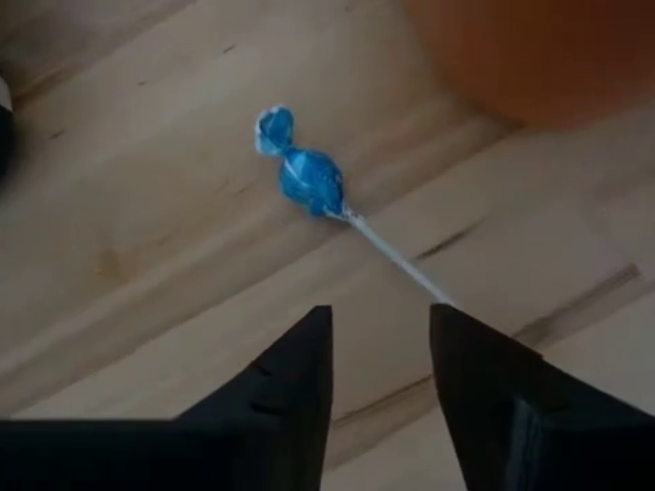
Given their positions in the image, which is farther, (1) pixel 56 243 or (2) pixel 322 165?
(1) pixel 56 243

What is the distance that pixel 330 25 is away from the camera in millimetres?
169

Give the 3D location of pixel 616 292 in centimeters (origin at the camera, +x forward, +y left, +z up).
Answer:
(14.5, -9.7, -1.6)

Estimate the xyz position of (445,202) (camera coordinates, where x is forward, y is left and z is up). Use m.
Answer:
(0.155, -0.042, 0.015)

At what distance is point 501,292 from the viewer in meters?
0.150

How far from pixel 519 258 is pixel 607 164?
0.045 meters

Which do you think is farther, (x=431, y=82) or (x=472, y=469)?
(x=431, y=82)

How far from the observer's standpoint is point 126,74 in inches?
6.94

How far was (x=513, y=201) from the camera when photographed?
153mm

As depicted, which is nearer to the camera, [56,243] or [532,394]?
[532,394]

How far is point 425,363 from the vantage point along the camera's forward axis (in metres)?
0.150

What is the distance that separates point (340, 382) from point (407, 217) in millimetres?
62

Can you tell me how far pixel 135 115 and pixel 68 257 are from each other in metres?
0.061

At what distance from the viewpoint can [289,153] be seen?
0.151 meters

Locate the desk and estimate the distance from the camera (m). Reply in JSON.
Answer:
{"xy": [101, 259], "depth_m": 0.168}

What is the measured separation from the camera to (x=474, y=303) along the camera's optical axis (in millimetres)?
150

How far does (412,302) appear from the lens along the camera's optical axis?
0.153m

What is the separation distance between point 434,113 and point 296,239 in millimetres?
68
